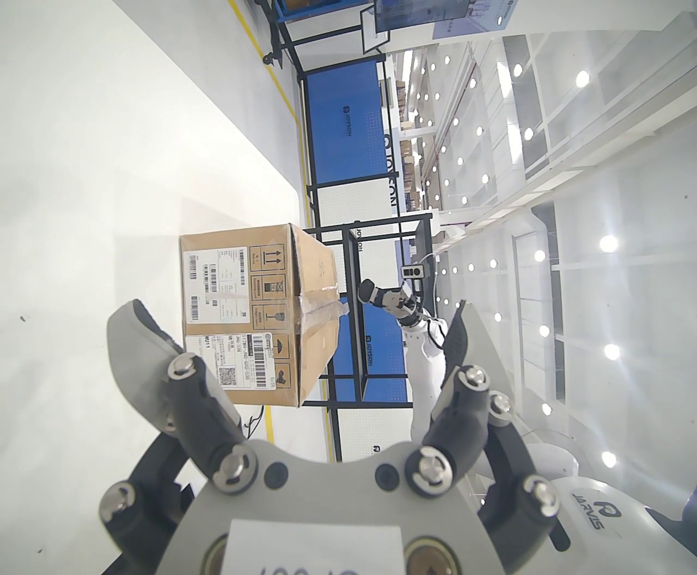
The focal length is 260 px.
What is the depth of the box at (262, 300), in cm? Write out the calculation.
Real span ≈ 23.0 cm
Opposite edges: (257, 228), (271, 404)
Apparent span = √((271 − 257)² + (404 − 228)²) = 177 px
Distance = focal length × real span / apparent span = 260 × 23.0 / 177 = 33.8 cm
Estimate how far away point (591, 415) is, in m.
3.399
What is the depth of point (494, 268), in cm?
499.7
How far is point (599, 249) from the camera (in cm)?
326.2
